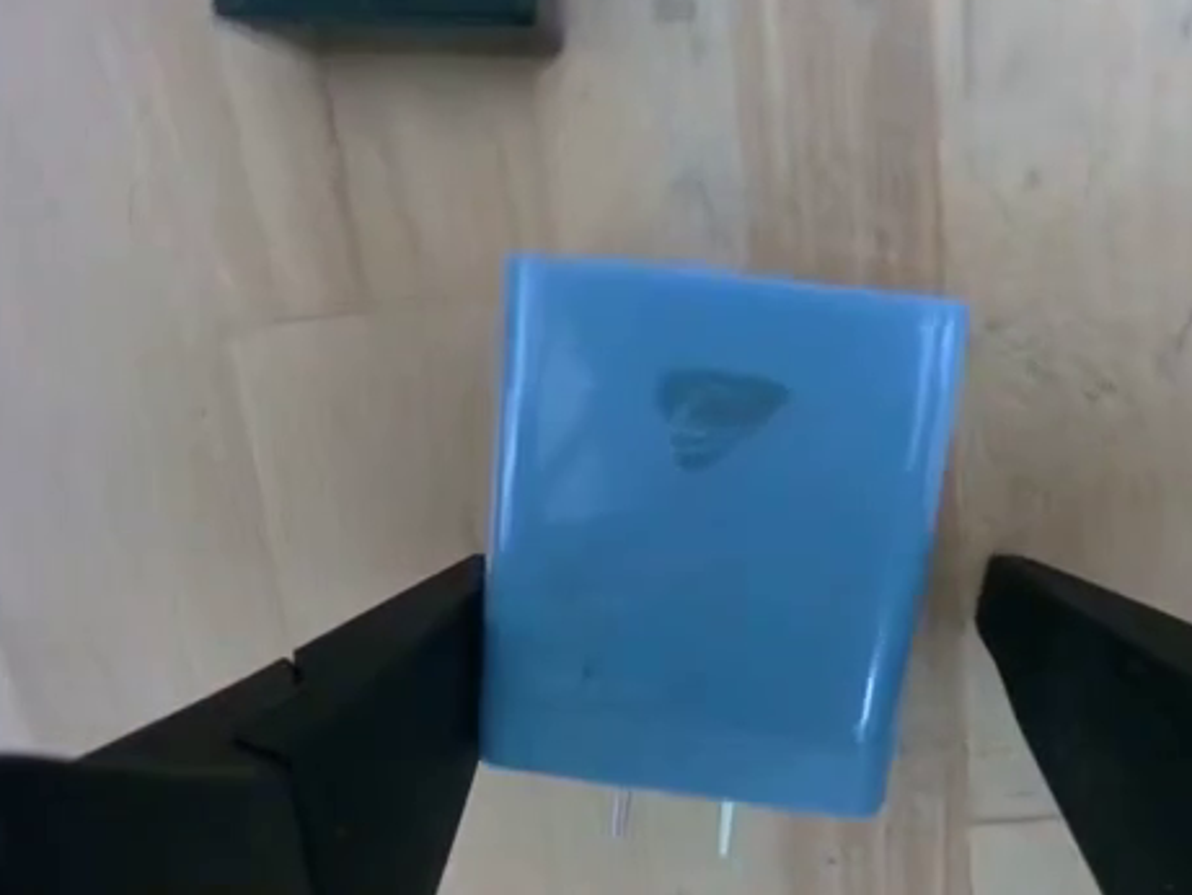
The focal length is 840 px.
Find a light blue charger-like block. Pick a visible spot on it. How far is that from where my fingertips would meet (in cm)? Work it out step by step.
Where the fingertips would meet: at (751, 587), depth ≈ 10.9 cm
Light blue charger-like block: at (725, 404), depth ≈ 7.0 cm
Ahead = object depth - fingertip depth = 7.0 - 10.9 = -3.9 cm
Right of the fingertips ≈ -0.6 cm
Down from the fingertips ≈ -2.2 cm
Distance = √(ahead² + right² + down²) = √((-3.9)² + (-0.6)² + (-2.2)²) = 4.5 cm
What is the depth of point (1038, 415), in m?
0.081
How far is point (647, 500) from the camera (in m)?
0.072
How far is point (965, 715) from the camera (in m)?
0.089
